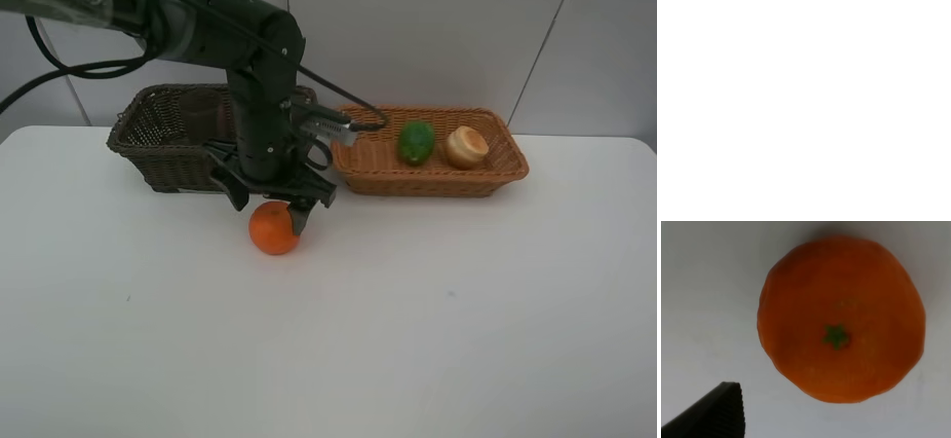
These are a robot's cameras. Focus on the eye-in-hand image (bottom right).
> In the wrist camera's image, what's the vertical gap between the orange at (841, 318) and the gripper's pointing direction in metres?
Shift 0.023 metres up to line up.
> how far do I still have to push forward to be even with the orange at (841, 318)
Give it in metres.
0.014 metres from the fingertips.
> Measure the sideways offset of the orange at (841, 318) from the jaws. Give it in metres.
Roughly 0.004 metres to the left.
